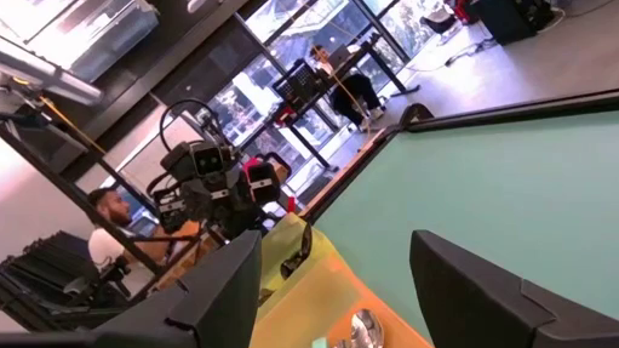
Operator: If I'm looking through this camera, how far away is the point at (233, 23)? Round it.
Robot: The point at (233, 23) lies at roughly 373 centimetres from the camera.
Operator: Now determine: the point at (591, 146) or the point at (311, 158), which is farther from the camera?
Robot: As for the point at (591, 146) and the point at (311, 158), the farther away is the point at (311, 158).
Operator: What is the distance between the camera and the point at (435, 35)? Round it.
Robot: The point at (435, 35) sits 403 centimetres from the camera.
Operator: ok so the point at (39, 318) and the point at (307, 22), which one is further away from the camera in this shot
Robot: Of the two, the point at (39, 318) and the point at (307, 22), the farther is the point at (307, 22).
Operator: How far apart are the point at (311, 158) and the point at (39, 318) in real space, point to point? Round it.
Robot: The straight-line distance between the point at (311, 158) and the point at (39, 318) is 313 centimetres.
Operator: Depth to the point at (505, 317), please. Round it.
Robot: The camera's distance to the point at (505, 317) comes out to 7 centimetres.
